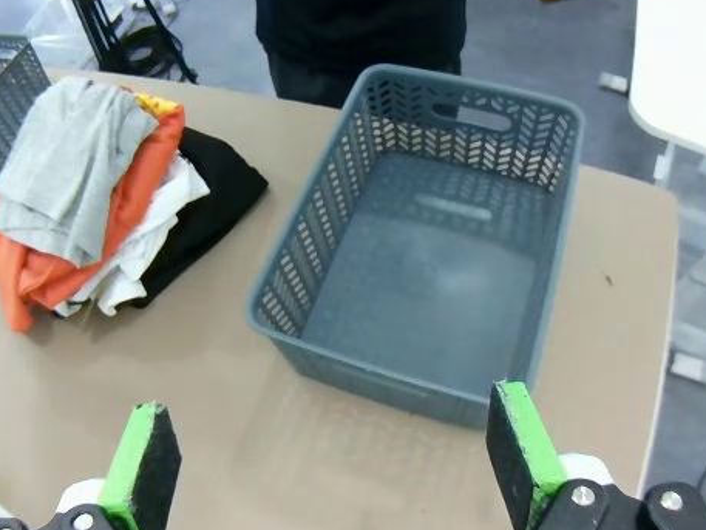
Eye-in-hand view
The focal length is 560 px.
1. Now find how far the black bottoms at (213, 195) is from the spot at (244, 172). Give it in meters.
Looks like 0.05 m.
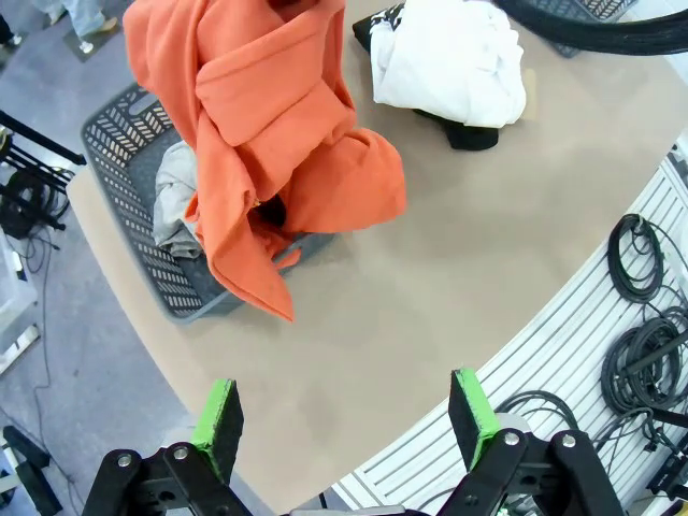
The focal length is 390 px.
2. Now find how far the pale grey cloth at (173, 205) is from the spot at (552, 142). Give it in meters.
Looks like 0.55 m.
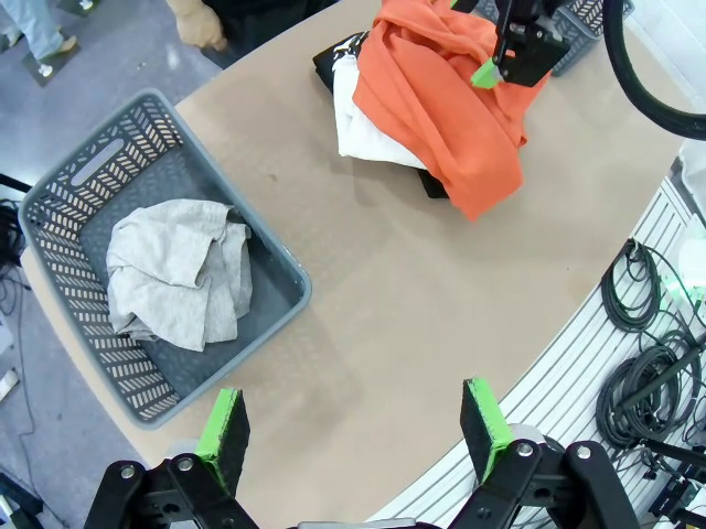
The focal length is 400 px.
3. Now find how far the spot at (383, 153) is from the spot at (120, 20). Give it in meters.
Looks like 1.95 m.
